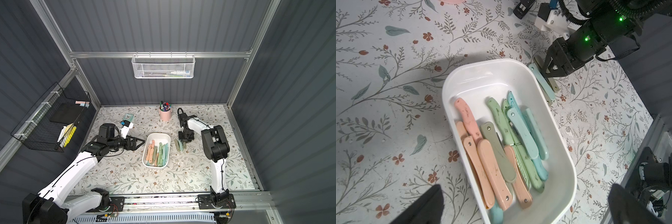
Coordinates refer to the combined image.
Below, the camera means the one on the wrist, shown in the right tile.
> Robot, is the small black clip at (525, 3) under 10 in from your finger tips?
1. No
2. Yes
1.
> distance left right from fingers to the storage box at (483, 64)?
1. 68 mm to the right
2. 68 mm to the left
2.
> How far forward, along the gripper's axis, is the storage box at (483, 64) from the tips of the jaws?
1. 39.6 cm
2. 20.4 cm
2.
